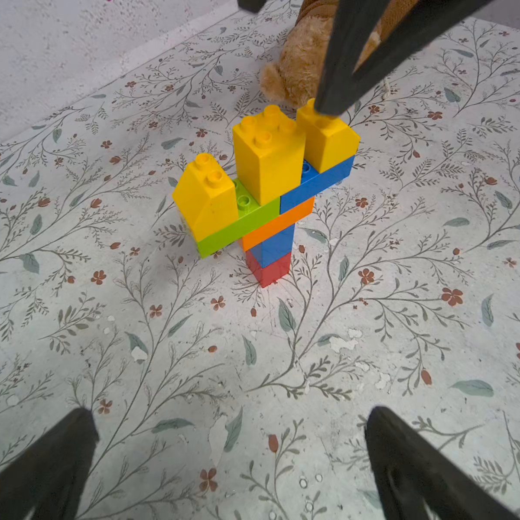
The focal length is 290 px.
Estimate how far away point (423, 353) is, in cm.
23.8
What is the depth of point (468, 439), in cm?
20.7
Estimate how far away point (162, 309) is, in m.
0.285
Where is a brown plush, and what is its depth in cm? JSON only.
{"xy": [290, 76], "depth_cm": 35.6}
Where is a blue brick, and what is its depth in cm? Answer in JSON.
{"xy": [316, 181], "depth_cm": 17.2}
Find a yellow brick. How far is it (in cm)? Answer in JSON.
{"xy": [268, 134], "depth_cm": 14.3}
